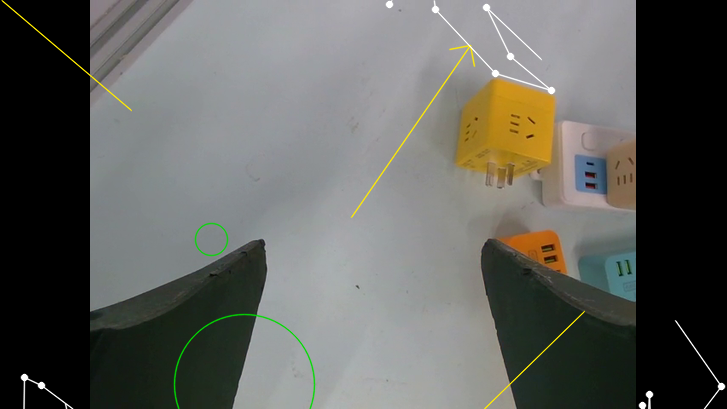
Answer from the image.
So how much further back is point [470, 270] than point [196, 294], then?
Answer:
roughly 22.1 cm
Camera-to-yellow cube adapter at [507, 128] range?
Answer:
roughly 27.7 cm
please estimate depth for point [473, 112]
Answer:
roughly 30.8 cm
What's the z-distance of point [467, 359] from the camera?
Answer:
roughly 30.1 cm
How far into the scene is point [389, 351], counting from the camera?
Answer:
roughly 29.2 cm
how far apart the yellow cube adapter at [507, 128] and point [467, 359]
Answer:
roughly 19.1 cm
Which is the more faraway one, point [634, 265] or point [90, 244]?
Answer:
point [634, 265]
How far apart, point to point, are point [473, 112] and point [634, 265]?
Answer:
roughly 19.6 cm
